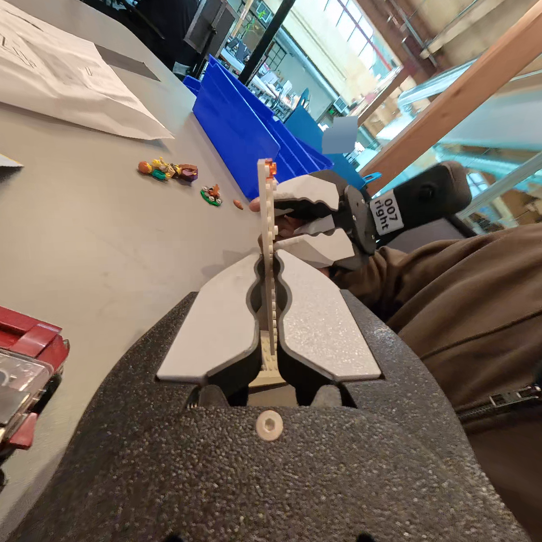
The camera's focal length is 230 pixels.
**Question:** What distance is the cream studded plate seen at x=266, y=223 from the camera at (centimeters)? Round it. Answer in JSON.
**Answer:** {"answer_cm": 11}

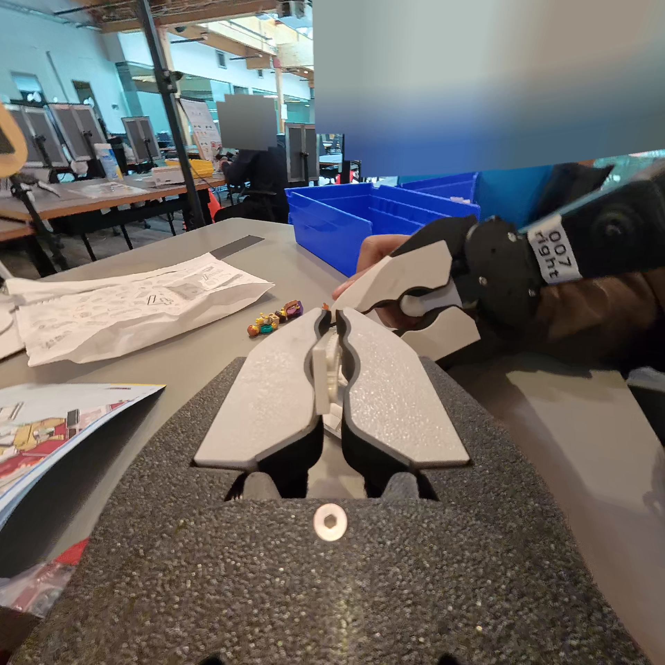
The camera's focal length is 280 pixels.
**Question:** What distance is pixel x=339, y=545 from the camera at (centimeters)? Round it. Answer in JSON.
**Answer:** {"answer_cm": 5}

